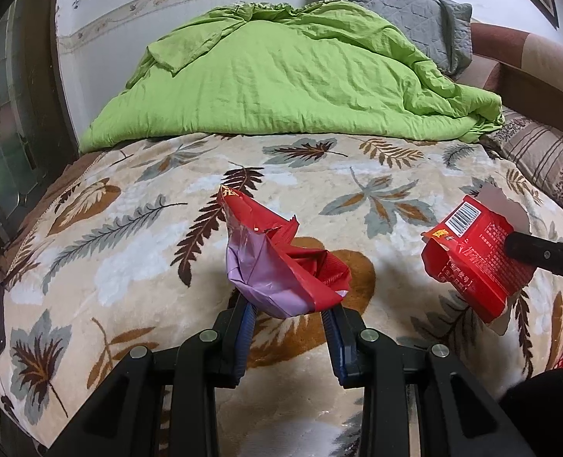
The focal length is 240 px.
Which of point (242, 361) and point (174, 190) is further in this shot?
point (174, 190)

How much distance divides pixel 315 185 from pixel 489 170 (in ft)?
1.432

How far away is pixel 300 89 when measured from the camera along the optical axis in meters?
0.523

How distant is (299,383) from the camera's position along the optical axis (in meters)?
0.137

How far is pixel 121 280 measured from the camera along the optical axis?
201 millimetres

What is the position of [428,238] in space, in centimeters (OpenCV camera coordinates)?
(9.6, 0.6, 13.5)

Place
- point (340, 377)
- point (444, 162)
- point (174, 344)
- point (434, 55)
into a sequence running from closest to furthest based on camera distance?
1. point (340, 377)
2. point (174, 344)
3. point (444, 162)
4. point (434, 55)

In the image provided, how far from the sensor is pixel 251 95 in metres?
0.485

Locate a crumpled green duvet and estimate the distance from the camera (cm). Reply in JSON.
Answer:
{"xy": [290, 79], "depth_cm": 51.9}

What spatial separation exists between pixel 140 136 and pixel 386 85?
681mm

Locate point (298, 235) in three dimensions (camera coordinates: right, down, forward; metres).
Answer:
(0.018, 0.008, 0.257)

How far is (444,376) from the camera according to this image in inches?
1.92

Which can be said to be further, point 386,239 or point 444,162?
point 444,162

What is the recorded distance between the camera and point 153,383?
0.191 ft

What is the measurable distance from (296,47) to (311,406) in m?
0.750

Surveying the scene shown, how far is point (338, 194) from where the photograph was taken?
31.6 centimetres

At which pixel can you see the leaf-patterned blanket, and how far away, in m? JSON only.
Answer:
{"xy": [143, 249], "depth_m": 0.235}

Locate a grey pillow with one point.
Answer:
(402, 12)

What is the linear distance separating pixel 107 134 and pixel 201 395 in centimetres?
67.4

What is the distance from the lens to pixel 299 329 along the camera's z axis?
6.64 inches
